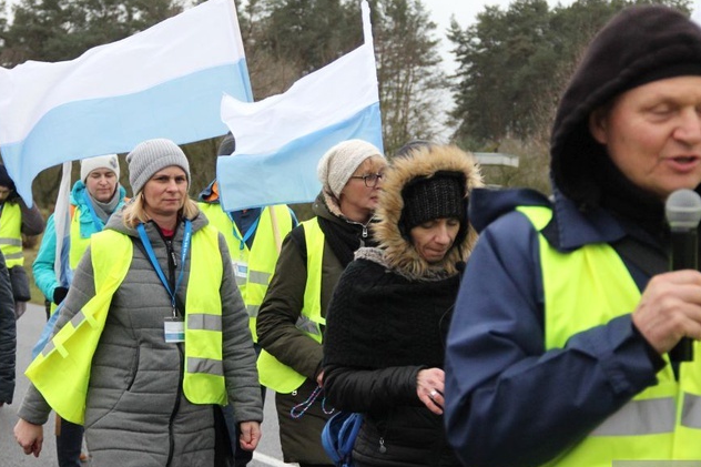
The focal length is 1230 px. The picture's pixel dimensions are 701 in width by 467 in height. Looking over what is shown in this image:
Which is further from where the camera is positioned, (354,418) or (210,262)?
(210,262)

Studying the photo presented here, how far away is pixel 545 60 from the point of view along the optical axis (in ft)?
163

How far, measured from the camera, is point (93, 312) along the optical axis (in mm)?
4884

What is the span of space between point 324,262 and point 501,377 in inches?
122

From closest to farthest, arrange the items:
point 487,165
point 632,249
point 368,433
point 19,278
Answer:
point 632,249 < point 368,433 < point 19,278 < point 487,165

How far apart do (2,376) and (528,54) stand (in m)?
47.5

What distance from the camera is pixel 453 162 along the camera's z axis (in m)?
4.12

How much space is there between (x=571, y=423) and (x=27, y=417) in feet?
11.4

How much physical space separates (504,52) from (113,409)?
4856 cm

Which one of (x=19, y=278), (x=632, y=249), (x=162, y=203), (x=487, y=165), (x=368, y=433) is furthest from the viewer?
(x=487, y=165)

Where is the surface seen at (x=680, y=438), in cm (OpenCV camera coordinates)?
(56, 35, 210)

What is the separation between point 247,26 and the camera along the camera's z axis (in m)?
38.2

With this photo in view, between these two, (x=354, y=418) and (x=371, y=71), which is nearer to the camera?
(x=354, y=418)

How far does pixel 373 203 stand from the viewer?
5157mm

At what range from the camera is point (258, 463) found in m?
8.49

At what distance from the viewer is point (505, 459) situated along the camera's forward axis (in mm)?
2088

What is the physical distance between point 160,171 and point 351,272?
54.6 inches

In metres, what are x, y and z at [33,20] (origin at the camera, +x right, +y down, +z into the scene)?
(-13.90, -9.35, 53.82)

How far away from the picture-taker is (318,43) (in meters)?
51.1

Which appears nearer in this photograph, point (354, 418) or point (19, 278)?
point (354, 418)

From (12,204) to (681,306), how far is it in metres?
9.49

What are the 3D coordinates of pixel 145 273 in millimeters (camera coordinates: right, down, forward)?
(-839, 164, 5030)

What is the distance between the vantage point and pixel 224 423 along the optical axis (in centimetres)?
520
